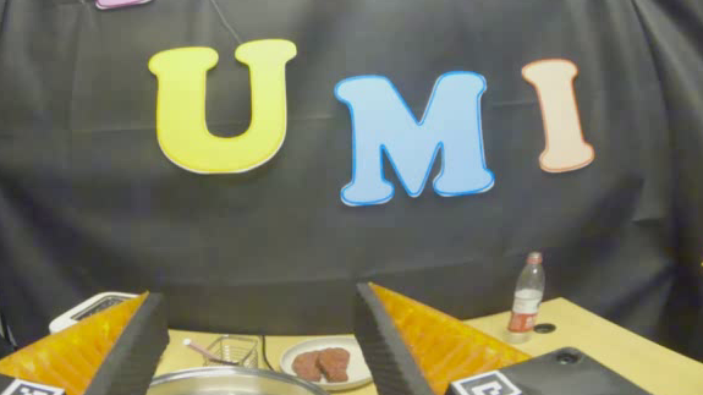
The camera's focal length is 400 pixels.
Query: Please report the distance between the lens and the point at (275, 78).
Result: I'd say 81.7 centimeters.
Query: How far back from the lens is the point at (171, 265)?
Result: Its depth is about 79.6 centimeters.
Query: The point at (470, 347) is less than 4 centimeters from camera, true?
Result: no
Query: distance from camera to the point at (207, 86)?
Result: It's about 79.8 centimeters away.
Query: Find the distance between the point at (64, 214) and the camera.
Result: Estimated at 73.4 centimeters.
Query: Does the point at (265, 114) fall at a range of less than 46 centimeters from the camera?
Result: no
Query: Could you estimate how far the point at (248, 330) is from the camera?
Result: Roughly 83.7 centimeters from the viewpoint.
